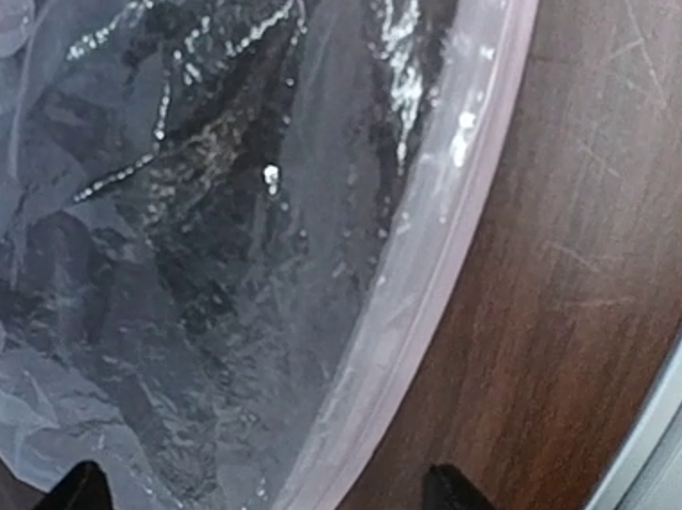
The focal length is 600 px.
> The camera is staying still. Which way should the bag at column 119, row 185 move so it's centred from side to side in the photo?
A) right B) left
A) right
> From the viewpoint of the camera, is the zipper at column 441, row 185 to the right or left of the bag at column 119, row 185?
A) right B) left
A) right
> Which vertical direction in the image takes the gripper toward the zipper at column 441, row 185, down or up?
A) down B) up
B) up
